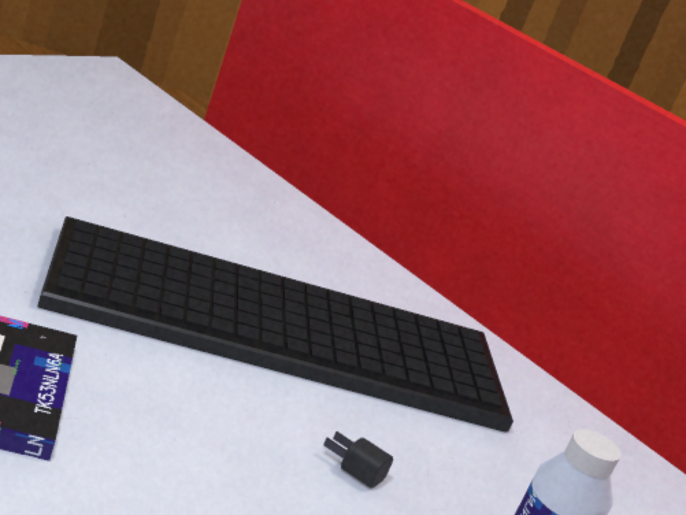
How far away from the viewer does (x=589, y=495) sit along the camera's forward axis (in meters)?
0.746

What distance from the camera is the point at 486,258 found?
1296 millimetres

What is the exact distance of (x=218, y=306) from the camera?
0.924 metres

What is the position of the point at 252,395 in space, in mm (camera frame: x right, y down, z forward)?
(-63, 96, 865)

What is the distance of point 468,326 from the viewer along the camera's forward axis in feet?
3.545

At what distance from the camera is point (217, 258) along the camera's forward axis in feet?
3.281

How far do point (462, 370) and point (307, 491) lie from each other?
0.725ft

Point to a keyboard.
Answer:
[273,322]

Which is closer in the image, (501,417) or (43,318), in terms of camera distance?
(43,318)

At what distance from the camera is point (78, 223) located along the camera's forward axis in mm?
964

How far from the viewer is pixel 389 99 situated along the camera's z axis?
1.361 meters

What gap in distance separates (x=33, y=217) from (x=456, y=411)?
1.201 feet

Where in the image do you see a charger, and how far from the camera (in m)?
(360,459), 0.809 m

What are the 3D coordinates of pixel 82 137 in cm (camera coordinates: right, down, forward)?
(-24.4, -11.2, 115.8)

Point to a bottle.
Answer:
(560, 514)

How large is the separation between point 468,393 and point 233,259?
0.767ft

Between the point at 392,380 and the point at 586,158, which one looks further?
the point at 586,158

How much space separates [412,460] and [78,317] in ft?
0.833

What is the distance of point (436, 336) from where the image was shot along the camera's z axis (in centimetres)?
100.3
